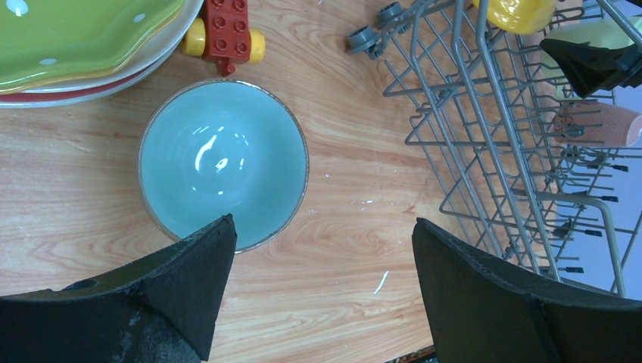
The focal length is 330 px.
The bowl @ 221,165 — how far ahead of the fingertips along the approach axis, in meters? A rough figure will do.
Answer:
roughly 0.09 meters
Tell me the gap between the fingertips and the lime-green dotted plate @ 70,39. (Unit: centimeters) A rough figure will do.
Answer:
roughly 16 centimeters
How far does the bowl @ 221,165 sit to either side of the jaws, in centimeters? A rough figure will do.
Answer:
left 8 centimeters
